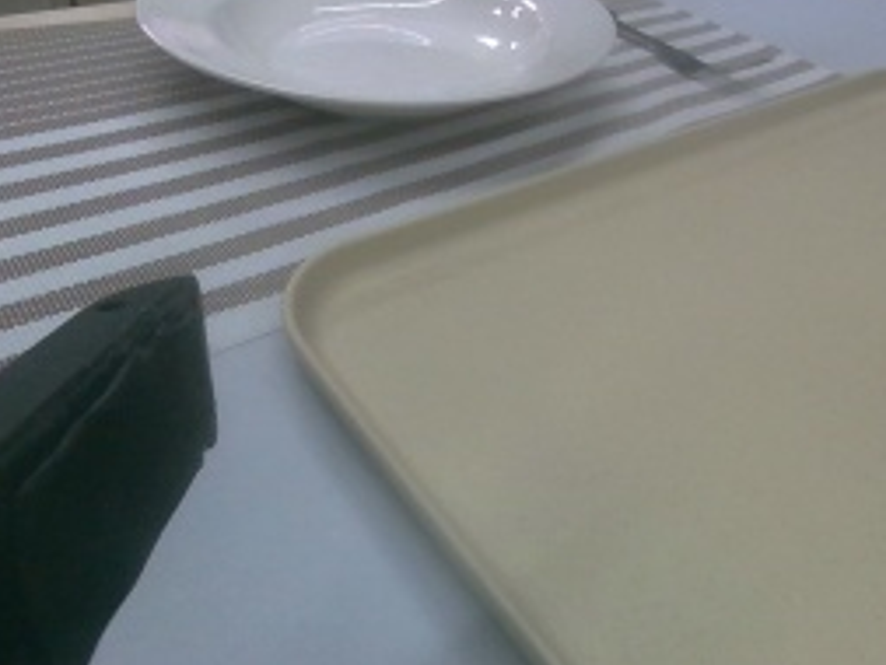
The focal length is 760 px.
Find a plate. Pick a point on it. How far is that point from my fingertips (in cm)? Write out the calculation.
Where the fingertips would meet: pixel (552, 306), depth ~ 11.4 cm
Plate: pixel (358, 22), depth ~ 40.1 cm
Forward = object depth - fingertip depth = 40.1 - 11.4 = 28.7 cm
Right of the fingertips ~ -7.7 cm
Down from the fingertips ~ -13.1 cm
Straight-line distance = sqrt(forward**2 + right**2 + down**2) = sqrt(28.7**2 + (-7.7)**2 + (-13.1)**2) = 32.5 cm
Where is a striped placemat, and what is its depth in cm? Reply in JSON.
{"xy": [36, 169], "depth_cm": 27.6}
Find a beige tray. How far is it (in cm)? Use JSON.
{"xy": [614, 351], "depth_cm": 22.3}
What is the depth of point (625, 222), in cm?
27.8
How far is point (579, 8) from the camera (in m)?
0.38
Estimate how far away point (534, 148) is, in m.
0.33
